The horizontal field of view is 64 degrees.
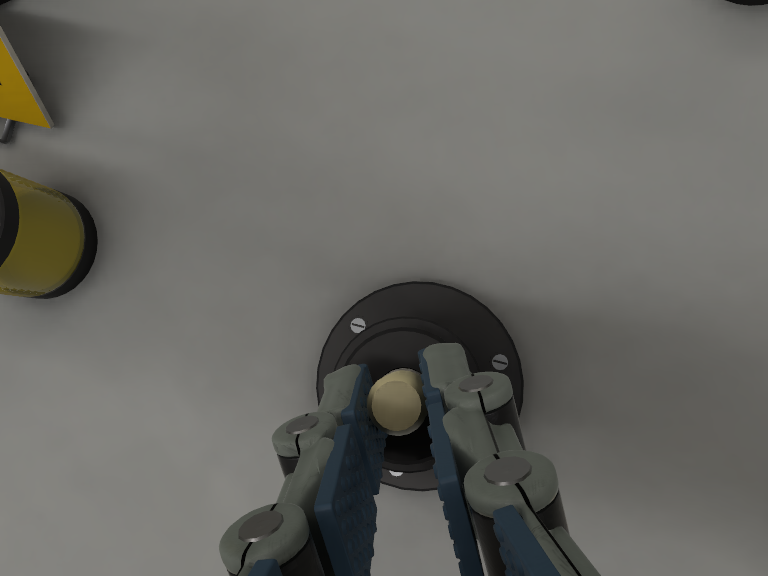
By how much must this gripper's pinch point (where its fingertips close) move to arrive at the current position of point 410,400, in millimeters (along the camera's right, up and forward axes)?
(2, 7, -6)

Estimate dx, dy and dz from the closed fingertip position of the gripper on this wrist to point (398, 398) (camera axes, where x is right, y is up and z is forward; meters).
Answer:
(-0.001, 0.007, -0.005)

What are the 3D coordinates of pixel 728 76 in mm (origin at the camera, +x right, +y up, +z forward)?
(140, 86, 251)

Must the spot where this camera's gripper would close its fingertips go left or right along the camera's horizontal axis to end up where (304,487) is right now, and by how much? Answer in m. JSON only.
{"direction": "left", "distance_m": 0.021}

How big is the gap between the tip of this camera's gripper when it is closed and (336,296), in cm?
10.5

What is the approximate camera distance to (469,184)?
0.26m

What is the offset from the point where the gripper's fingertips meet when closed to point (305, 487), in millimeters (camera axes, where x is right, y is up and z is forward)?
(-21, -3, -44)

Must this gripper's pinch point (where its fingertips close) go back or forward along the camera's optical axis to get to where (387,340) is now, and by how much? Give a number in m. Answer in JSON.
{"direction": "forward", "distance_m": 0.027}

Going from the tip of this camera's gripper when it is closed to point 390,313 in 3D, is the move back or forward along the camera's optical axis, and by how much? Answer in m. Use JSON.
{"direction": "forward", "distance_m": 0.085}

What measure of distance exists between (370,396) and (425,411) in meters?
0.01

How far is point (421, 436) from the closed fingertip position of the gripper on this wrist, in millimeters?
26

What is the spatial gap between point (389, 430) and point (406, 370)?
1.07 inches

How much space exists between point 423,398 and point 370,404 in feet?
0.05

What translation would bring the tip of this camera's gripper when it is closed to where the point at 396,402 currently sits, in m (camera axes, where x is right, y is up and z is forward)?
(-0.002, 0.006, -0.005)

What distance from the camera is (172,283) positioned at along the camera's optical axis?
0.27 metres

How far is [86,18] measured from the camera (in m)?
0.29

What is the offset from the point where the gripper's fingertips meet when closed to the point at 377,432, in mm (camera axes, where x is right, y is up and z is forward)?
(-7, -4, 6)

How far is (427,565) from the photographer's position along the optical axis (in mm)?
248

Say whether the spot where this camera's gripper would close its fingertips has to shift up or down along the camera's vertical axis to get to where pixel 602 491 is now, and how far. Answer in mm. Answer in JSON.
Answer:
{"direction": "down", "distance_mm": 44}

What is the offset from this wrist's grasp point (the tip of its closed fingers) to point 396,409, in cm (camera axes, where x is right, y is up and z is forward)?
(-0.2, 0.4, -0.5)
